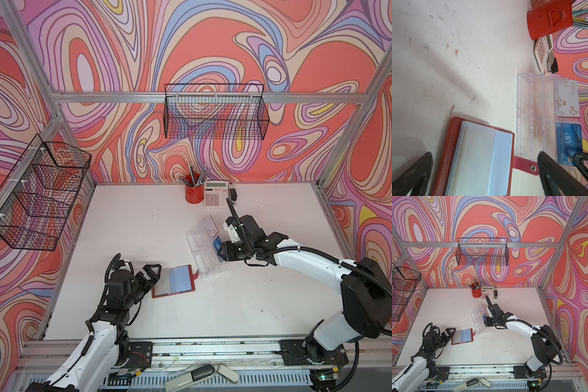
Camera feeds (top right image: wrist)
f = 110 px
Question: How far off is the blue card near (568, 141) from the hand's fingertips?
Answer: approx. 0.258 meters

